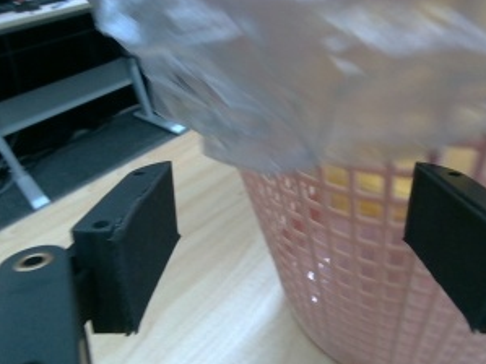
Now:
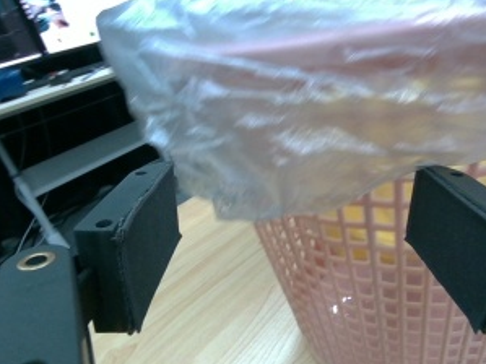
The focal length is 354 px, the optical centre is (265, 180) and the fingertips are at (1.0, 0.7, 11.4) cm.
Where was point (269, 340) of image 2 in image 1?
[243, 298]
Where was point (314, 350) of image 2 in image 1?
[295, 309]
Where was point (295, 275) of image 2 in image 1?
[281, 229]
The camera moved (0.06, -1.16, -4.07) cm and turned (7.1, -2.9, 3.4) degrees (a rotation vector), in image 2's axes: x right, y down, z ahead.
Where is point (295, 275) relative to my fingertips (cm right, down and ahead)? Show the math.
In image 1: (281, 229)
Lens distortion: small
Corrected for the turn = (281, 229) rotated by (-7.1, 2.9, -3.4) degrees = (304, 273)
Shift in x = 304 - 295 = 9 px, too small to triangulate
Depth: about 20.2 cm
Right of the camera = (x - centre x) * depth / focal length = (295 - 265) * 20.2 / 354 = 1.7 cm
Down from the camera = (y - centre y) * depth / focal length = (275 - 180) * 20.2 / 354 = 5.4 cm
From the fingertips = (right, down, depth) - fingertips = (1.7, 5.4, 20.2) - (1.0, 0.7, 11.4) = (0.7, 4.7, 8.8) cm
Between the fingers? no
